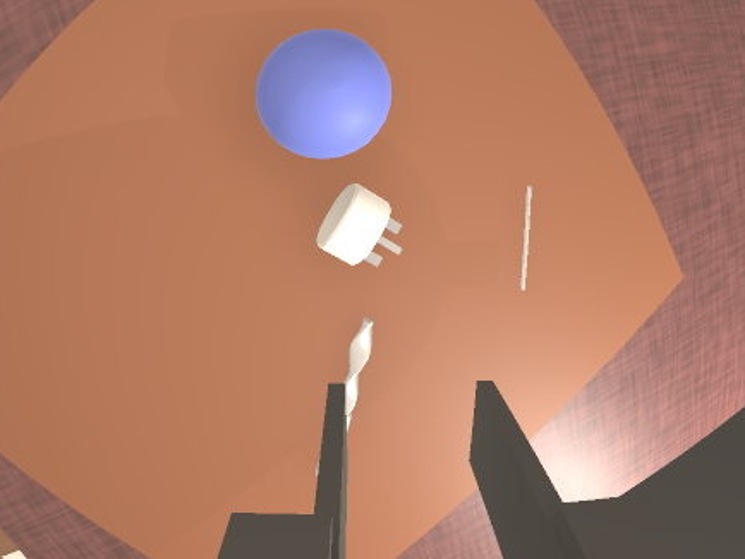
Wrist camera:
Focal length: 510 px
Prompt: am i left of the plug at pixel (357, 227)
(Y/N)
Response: N

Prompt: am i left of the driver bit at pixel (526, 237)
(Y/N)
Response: Y

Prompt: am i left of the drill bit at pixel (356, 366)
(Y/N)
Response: N

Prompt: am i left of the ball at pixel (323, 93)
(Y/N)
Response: N

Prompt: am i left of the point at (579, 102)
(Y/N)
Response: Y

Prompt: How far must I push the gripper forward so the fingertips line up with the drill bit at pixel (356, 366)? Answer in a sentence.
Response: The approach-axis offset between the TCP and the drill bit at pixel (356, 366) is 7.2 inches.

